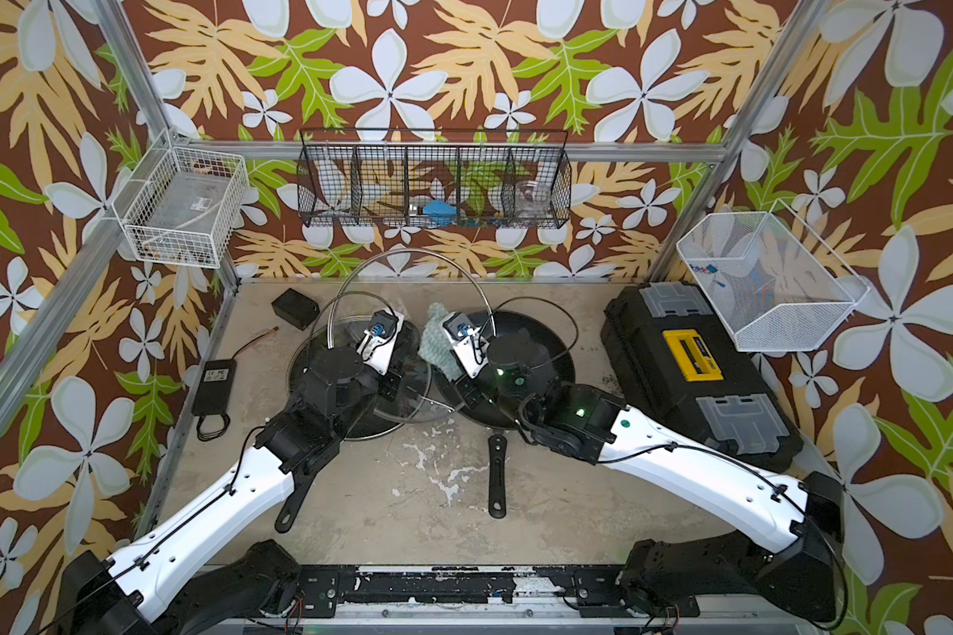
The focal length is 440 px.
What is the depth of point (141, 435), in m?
0.87
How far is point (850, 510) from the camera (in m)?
0.68
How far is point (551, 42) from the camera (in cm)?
80.1
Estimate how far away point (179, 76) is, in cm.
85.5
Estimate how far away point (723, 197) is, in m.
0.99
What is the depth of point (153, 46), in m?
0.81
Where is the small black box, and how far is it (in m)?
(305, 310), 1.116 m
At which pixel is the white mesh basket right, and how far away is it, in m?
(775, 285), 0.832 m
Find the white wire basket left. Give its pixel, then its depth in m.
(183, 205), 0.871 m
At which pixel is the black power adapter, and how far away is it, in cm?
(215, 388), 100.1 cm
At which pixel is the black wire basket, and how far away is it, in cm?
(462, 180), 99.6 cm
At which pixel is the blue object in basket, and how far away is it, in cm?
(441, 211), 95.2 cm
